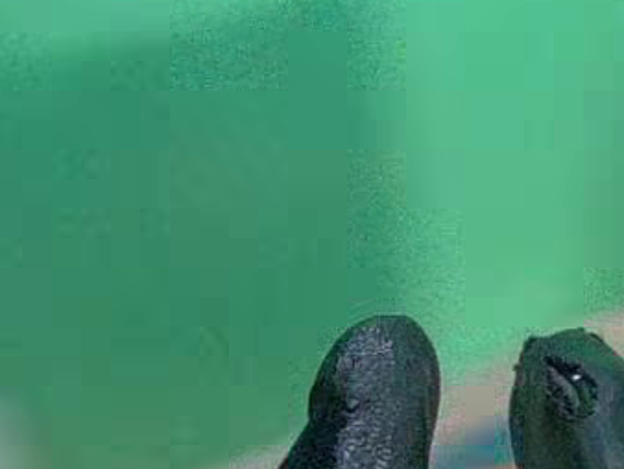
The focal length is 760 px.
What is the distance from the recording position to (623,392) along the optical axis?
0.070 metres

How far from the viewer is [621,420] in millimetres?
66

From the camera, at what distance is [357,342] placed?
0.088 metres

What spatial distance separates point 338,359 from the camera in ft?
0.281

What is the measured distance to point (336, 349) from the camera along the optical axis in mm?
95
